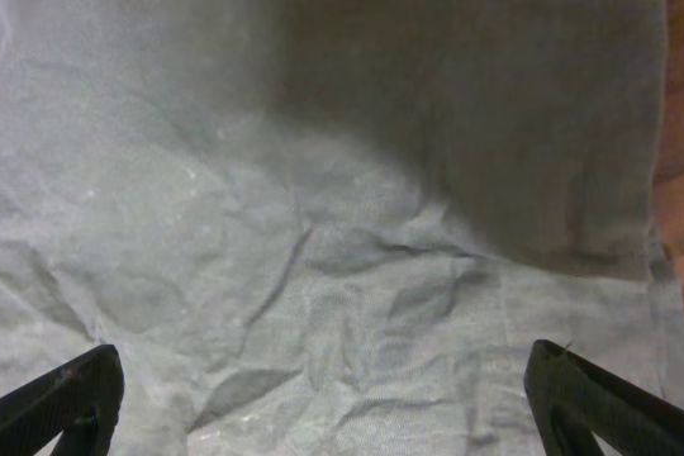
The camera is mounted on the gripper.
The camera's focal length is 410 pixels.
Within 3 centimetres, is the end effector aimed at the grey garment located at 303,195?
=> yes
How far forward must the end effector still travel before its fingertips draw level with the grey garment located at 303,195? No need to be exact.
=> 8 centimetres
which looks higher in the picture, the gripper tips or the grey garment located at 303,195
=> the grey garment located at 303,195
